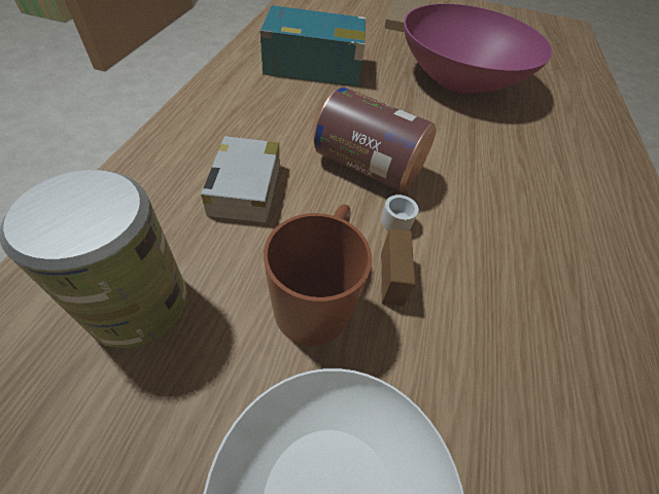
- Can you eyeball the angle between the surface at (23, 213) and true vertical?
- 90 deg
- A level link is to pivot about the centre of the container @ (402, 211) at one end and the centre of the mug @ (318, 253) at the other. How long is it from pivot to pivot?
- 0.130 m
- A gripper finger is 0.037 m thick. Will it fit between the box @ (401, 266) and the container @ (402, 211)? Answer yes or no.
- no
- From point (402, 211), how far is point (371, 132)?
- 0.084 m
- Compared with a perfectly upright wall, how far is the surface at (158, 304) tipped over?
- 0 deg
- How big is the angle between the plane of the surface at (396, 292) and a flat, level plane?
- 90 deg
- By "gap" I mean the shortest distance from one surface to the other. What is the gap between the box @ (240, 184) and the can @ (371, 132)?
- 0.036 m
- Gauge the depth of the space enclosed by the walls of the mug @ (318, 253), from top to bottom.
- 0.076 m
